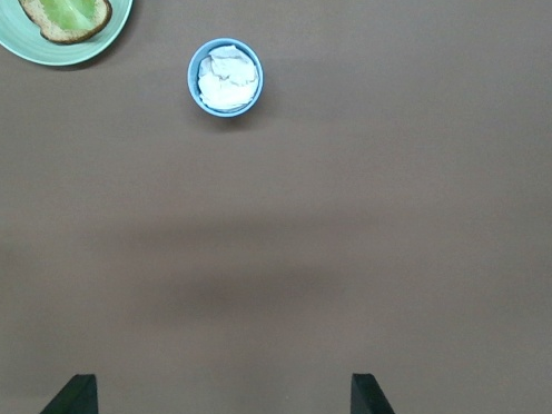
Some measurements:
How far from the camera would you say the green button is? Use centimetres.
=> not found
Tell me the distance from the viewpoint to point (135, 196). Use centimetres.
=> about 57.4cm
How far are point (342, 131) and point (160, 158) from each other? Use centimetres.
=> about 24.1cm
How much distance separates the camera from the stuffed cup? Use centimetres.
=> about 48.3cm
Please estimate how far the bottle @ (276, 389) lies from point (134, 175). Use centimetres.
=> bottle not found
